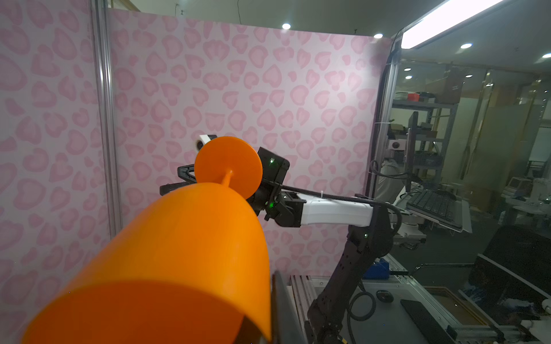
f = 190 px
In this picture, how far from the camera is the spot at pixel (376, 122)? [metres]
0.751m.

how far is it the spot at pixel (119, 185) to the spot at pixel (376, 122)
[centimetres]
103.6cm.

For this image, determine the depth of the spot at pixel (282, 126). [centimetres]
76.1cm.

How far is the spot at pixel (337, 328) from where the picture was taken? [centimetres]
49.4cm.

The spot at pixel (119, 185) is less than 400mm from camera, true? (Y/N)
N.

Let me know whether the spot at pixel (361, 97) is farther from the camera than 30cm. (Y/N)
Y.

